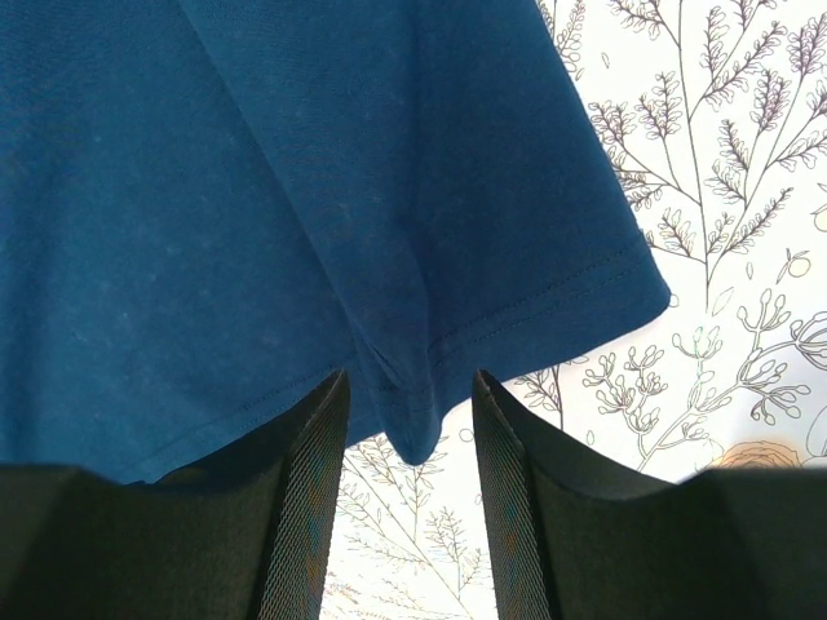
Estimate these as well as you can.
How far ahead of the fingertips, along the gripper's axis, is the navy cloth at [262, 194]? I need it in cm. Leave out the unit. 6.0
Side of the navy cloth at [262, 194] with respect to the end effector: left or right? left
